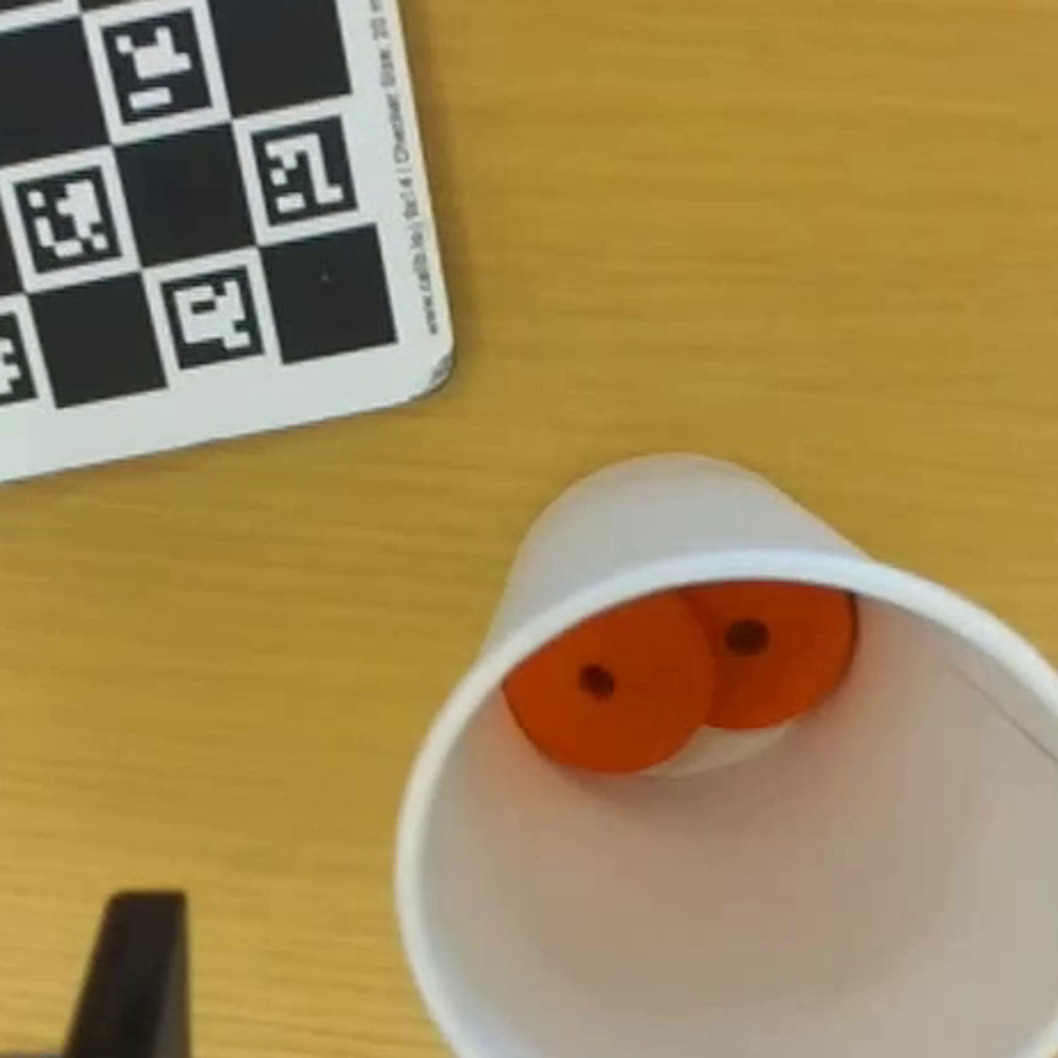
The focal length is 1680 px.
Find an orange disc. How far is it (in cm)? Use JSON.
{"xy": [784, 626], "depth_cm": 29.1}
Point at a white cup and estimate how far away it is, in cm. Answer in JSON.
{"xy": [752, 946], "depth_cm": 25.9}
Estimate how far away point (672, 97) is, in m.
0.272
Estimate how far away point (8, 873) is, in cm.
34.0
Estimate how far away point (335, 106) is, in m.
0.269
